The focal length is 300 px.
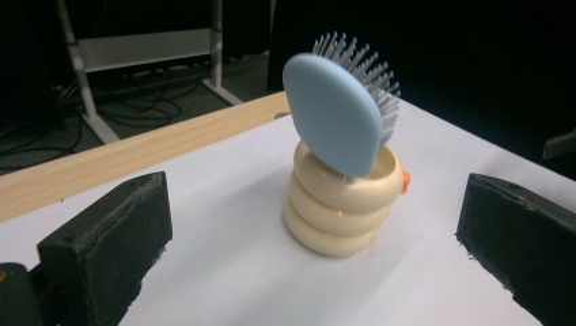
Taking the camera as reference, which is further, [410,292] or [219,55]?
[219,55]

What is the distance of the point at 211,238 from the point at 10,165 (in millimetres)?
1373

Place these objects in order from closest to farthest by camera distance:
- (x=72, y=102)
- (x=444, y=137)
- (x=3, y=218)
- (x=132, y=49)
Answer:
1. (x=3, y=218)
2. (x=444, y=137)
3. (x=132, y=49)
4. (x=72, y=102)

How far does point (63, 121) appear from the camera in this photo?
47.21 inches

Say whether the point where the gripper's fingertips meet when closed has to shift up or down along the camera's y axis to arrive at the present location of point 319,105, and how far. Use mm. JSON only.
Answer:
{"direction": "up", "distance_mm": 41}

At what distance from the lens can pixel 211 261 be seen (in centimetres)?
27.0

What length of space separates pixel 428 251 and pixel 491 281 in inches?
2.58

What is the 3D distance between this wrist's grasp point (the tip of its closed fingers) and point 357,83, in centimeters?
6.3

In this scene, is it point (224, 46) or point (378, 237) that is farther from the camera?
point (224, 46)

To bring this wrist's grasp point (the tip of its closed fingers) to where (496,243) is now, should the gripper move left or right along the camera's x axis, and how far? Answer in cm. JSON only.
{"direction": "right", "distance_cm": 4.4}

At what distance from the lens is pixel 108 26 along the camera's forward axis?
4.777ft

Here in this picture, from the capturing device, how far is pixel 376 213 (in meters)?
0.262

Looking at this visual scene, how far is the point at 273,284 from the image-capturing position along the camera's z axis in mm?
263

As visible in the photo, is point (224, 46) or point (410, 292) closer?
point (410, 292)

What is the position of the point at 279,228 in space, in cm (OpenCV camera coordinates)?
(-0.9, 6.9, 31.2)

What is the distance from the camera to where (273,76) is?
1.692 metres

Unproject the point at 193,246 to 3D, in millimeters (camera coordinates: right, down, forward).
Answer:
(-90, 79, 280)

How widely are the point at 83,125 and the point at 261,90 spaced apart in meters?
1.045

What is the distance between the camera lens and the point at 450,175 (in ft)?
1.430

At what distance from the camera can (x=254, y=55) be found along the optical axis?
7.976ft

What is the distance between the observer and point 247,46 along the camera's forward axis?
7.633ft

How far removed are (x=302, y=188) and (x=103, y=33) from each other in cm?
166.9

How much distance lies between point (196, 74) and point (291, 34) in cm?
80.6

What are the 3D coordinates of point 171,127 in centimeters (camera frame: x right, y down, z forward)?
(-18.0, -5.6, 45.5)

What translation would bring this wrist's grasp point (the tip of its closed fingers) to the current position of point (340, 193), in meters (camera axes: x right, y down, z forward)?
(0.033, 0.017, 0.128)

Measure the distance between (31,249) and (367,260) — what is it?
1.006ft

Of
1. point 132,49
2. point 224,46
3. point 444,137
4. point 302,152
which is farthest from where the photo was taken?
point 224,46
